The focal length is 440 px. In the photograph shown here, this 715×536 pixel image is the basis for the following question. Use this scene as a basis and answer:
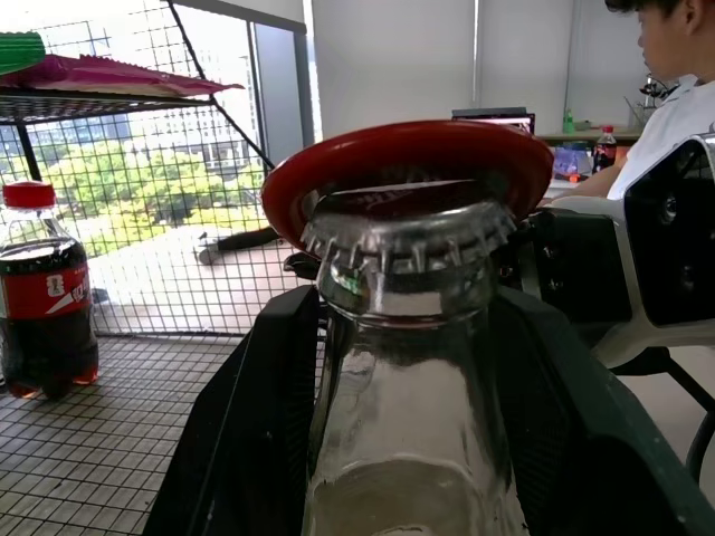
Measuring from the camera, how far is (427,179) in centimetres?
7.8

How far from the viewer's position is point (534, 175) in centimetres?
8.0

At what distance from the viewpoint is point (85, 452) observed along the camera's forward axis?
0.255 m

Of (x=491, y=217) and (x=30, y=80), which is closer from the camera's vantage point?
(x=491, y=217)

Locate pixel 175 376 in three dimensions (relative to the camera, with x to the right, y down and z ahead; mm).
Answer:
(-143, 84, 332)

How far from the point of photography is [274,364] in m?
0.072

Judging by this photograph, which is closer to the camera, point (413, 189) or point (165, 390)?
point (413, 189)

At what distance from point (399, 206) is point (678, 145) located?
104 millimetres

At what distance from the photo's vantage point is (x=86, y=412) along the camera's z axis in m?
0.293

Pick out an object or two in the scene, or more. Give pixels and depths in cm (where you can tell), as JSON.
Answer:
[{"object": "crimped metal cap", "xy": [404, 238], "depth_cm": 6.8}, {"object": "glass bottle", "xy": [407, 367]}]

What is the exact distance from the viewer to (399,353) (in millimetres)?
82

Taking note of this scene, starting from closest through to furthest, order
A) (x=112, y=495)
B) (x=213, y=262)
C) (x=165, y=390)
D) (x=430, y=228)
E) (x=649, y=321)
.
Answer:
(x=430, y=228), (x=649, y=321), (x=112, y=495), (x=165, y=390), (x=213, y=262)

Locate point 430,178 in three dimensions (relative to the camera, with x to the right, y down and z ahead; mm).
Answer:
(12, -16, 78)

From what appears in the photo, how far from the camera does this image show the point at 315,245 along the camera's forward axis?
81 millimetres

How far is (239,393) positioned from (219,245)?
24.60 inches

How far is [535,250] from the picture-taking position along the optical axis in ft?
0.481

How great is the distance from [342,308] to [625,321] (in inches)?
4.47

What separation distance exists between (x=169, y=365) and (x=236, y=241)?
0.338 m
